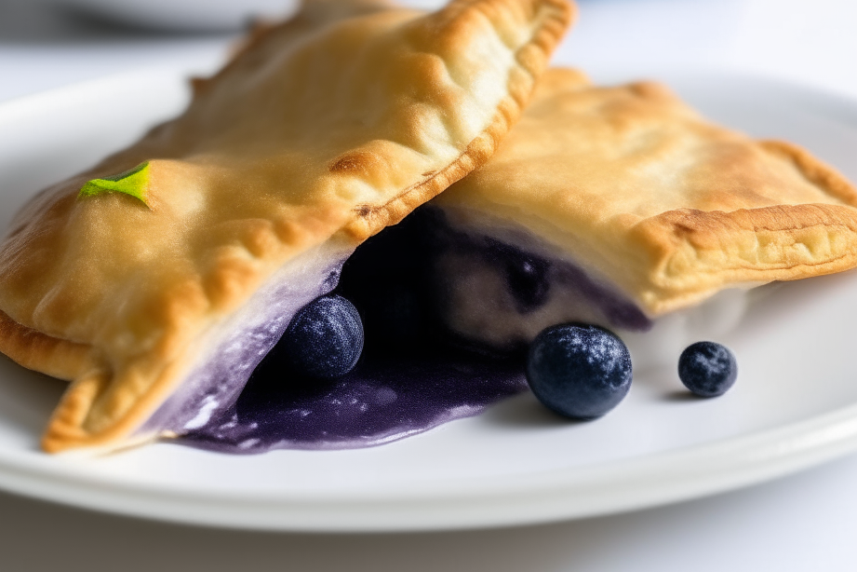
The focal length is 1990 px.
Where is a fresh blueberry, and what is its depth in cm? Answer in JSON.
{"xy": [579, 370], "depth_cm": 27.5}
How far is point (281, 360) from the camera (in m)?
0.288
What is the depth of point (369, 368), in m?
0.296
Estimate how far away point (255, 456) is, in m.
0.263
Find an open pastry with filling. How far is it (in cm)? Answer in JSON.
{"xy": [252, 200], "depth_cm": 28.9}
